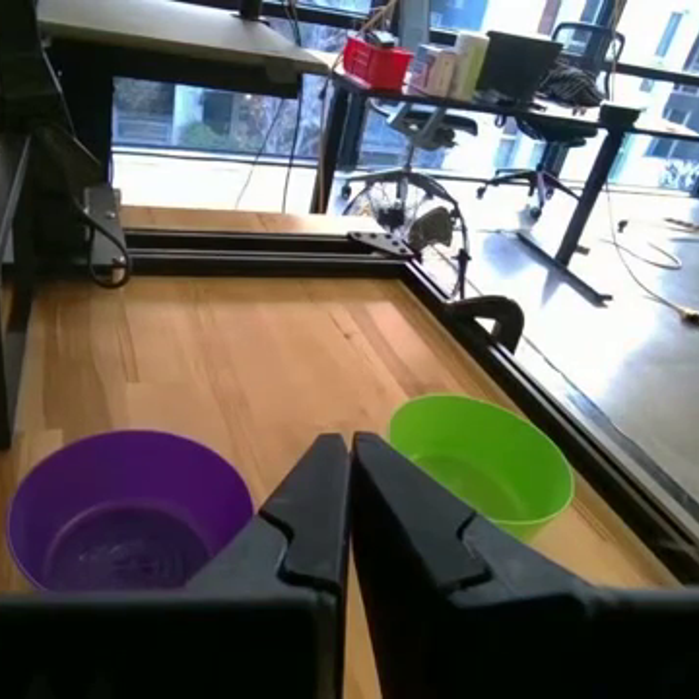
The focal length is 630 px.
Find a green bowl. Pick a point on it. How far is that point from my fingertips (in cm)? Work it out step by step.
Where the fingertips would meet: pixel (353, 458), depth ≈ 10.9 cm
Green bowl: pixel (486, 463), depth ≈ 44.2 cm
Ahead = object depth − fingertip depth = 44.2 − 10.9 = 33.3 cm
Right of the fingertips ≈ 12.6 cm
Down from the fingertips ≈ 6.0 cm
Total distance = √(ahead² + right² + down²) = √(33.3² + 12.6² + 6.0²) = 36.1 cm
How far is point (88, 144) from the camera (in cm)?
102.4
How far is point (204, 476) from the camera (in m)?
0.355
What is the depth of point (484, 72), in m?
2.363
